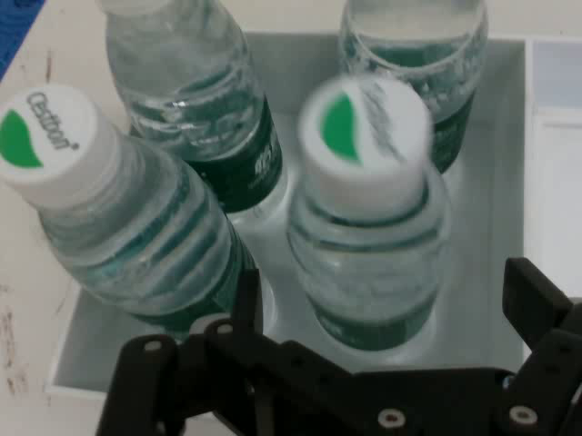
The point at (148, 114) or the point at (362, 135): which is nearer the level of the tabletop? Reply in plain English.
It's the point at (148, 114).

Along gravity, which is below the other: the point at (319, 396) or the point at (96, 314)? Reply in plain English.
It's the point at (96, 314).

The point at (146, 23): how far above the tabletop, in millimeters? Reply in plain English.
Its height is 169 mm.

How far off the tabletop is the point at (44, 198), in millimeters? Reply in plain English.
Its height is 180 mm.

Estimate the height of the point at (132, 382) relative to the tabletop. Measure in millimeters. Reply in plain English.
Its height is 193 mm.

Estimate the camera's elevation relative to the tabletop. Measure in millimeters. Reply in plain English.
The camera is at 307 mm.

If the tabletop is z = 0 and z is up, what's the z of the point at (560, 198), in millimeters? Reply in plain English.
It's 0 mm up.

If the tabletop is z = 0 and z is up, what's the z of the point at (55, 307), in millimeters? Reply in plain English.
It's 0 mm up.

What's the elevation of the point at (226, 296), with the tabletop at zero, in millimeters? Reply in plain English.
It's 77 mm up.

